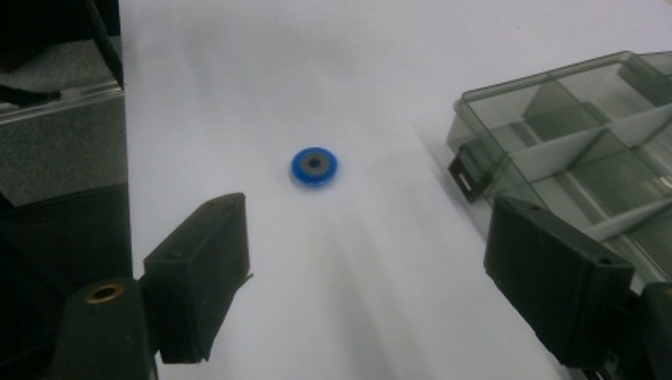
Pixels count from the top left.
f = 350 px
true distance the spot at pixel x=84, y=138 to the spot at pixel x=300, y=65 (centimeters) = 107.0
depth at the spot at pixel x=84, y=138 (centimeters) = 104.7
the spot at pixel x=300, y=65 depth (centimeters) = 27.6
